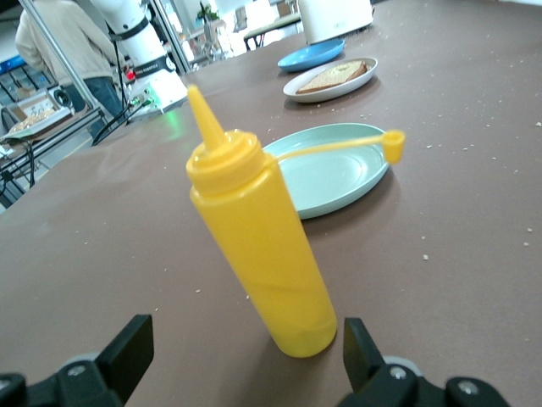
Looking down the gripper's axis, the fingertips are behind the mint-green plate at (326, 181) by 9.0 in.
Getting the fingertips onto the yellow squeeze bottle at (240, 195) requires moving 0.2 in left, 2.6 in up and 0.3 in back.
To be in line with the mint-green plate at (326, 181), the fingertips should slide 3.0 in right.
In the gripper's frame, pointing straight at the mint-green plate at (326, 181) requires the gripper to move up.
